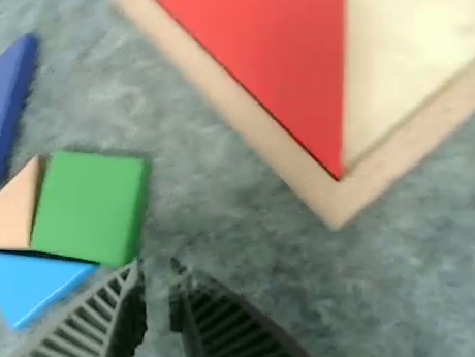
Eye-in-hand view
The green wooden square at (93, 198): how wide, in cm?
3.6 centimeters or so.
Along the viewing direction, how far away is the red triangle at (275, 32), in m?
Close to 0.155 meters.
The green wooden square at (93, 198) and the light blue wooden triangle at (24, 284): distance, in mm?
Somewhere around 36 millimeters.
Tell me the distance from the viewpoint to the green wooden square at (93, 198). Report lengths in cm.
15.3 centimeters, roughly.
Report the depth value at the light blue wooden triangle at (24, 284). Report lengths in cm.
It's about 15.3 centimeters away.
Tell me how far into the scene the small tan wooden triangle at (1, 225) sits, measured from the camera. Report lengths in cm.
16.2 centimeters from the camera.
